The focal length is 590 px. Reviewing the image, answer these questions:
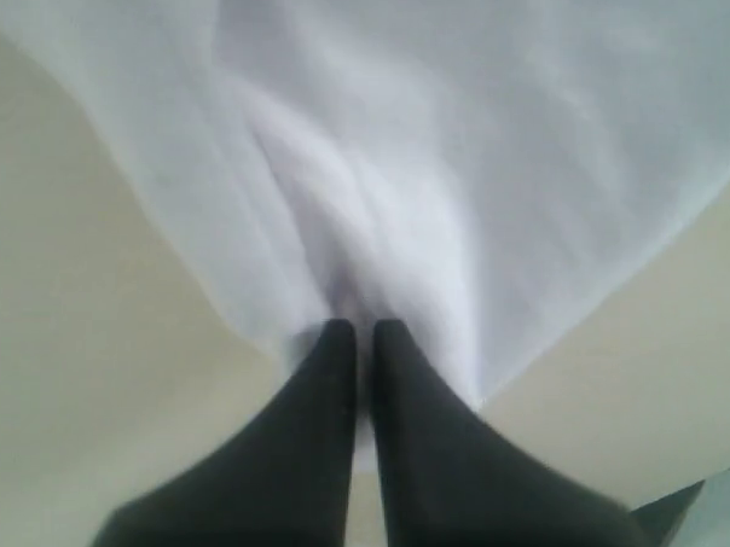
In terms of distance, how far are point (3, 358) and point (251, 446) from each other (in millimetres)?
135

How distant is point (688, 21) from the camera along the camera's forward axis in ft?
0.448

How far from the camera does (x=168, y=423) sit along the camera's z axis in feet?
0.645

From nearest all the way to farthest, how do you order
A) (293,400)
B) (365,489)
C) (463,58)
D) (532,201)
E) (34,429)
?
1. (293,400)
2. (463,58)
3. (532,201)
4. (34,429)
5. (365,489)

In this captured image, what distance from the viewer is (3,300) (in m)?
0.166

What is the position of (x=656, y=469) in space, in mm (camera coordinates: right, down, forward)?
(118, 79, 245)

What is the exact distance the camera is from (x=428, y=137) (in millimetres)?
127

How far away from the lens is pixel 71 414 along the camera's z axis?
19.0 centimetres

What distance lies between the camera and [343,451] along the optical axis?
10.3 cm

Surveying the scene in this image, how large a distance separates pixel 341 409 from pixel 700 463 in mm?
212

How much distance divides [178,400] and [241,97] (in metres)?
0.112

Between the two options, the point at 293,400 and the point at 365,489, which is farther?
the point at 365,489

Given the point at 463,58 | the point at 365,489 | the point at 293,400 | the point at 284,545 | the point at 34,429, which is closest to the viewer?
the point at 284,545

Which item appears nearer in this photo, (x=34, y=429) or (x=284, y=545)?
(x=284, y=545)

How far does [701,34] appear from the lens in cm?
13.8

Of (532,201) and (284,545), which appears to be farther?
(532,201)

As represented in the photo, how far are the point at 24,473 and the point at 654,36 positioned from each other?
0.227 metres

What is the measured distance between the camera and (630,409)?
222mm

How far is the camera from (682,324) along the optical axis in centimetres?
20.0

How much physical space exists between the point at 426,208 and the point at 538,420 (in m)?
0.119

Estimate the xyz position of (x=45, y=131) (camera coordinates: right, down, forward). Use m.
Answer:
(-0.076, -0.034, 0.142)

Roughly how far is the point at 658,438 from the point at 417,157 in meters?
0.170

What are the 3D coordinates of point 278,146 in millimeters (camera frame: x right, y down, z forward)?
(-18, -26, 120)
